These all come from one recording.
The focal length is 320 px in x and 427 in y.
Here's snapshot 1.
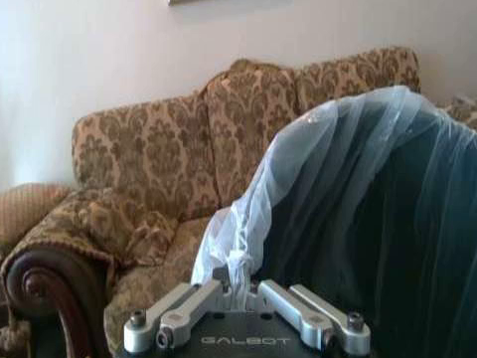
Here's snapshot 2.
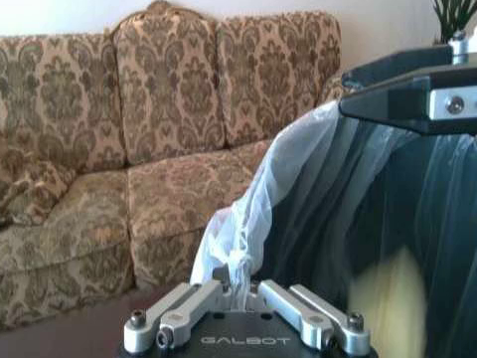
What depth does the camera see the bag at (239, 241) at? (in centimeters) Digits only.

22

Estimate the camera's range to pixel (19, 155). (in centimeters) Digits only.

128

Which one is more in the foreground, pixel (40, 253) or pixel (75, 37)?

pixel (40, 253)

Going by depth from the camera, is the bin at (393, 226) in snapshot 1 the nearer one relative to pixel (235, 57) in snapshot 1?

yes

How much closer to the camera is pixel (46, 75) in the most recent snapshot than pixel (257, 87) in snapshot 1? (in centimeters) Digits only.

38

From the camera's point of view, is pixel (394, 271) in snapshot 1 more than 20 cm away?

yes

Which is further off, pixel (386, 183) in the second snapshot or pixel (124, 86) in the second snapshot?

pixel (124, 86) in the second snapshot

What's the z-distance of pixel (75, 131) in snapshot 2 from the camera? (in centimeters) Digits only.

151

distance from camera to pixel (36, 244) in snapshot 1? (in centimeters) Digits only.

113

